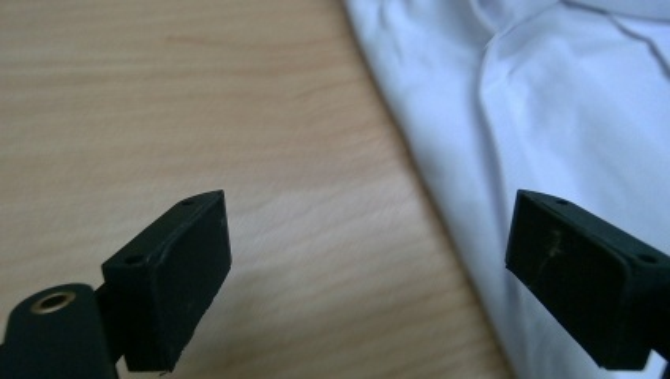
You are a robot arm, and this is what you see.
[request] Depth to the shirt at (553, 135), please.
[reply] 0.150 m
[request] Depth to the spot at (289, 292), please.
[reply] 0.114 m
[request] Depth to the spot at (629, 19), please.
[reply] 0.199 m
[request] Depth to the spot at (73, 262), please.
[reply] 0.111 m
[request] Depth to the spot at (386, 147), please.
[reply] 0.145 m
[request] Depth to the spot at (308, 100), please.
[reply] 0.153 m
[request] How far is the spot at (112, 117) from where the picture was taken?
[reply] 0.139 m
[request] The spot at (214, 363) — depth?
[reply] 0.102 m
